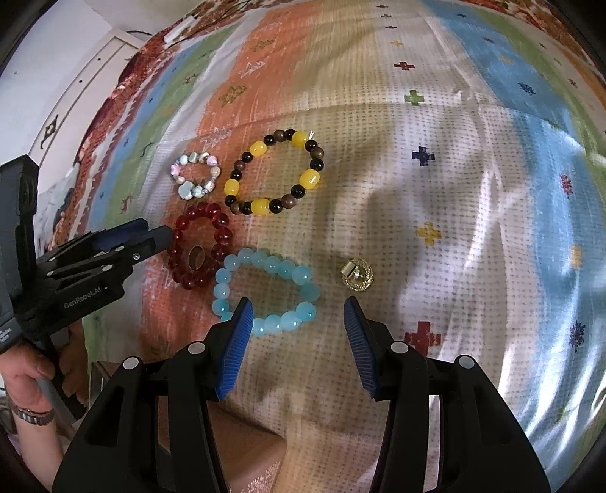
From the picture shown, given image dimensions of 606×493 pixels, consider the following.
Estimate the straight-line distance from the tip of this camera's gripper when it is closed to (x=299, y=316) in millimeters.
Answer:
6

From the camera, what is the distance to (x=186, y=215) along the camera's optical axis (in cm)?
18.9

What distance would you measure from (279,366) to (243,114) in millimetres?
228

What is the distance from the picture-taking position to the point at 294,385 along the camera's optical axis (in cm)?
12.2

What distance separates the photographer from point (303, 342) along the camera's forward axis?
0.130 metres

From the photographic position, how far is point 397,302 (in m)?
0.117

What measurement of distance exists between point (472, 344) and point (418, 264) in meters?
0.057

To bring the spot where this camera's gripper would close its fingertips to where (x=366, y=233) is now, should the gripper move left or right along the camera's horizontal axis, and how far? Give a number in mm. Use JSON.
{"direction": "right", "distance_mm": 37}

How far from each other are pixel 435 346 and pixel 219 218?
0.170 m

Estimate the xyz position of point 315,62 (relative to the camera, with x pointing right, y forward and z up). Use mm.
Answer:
(15, 195, 202)

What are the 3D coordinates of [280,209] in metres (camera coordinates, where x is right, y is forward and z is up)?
(-0.015, 0.158, 0.027)

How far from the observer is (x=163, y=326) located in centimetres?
17.0

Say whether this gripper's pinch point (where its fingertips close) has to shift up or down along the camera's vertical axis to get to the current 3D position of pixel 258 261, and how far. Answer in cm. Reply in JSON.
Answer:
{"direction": "up", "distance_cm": 2.8}

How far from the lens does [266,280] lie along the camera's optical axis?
15.0 centimetres

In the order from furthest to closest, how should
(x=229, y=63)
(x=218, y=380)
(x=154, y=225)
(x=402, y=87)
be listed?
(x=229, y=63)
(x=154, y=225)
(x=402, y=87)
(x=218, y=380)

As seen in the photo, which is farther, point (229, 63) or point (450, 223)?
point (229, 63)

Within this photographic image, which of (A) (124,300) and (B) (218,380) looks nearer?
(B) (218,380)

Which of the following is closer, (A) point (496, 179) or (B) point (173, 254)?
(A) point (496, 179)

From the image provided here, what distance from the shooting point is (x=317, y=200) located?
15.2cm

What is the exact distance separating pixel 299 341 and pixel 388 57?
0.876 ft

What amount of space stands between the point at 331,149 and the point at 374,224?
0.218 feet

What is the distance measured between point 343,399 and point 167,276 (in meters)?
0.172

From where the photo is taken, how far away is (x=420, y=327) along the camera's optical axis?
0.108m

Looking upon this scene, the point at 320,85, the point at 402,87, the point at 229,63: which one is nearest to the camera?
the point at 402,87

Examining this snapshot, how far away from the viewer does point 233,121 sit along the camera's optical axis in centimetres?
20.8

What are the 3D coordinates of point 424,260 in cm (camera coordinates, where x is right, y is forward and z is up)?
(6.9, 11.8, -0.7)

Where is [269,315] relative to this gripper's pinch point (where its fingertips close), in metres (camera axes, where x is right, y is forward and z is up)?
(-0.021, 0.009, -0.005)
